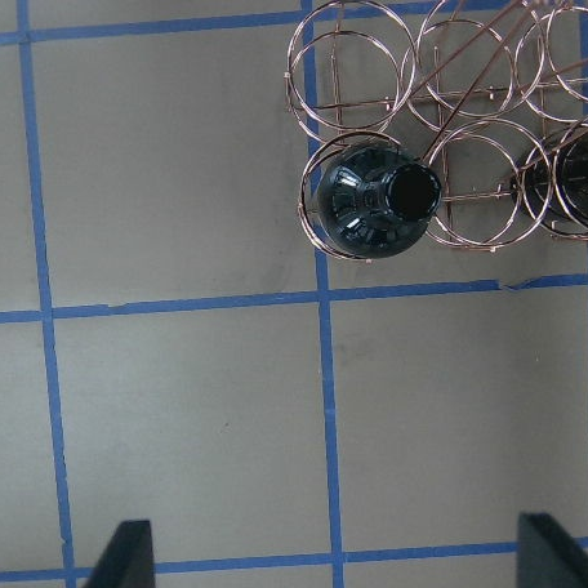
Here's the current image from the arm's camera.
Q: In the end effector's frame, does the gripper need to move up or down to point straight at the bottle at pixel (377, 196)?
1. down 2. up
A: 2
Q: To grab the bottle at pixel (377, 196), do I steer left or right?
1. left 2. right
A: 2
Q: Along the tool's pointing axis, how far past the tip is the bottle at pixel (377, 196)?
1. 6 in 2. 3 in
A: 1
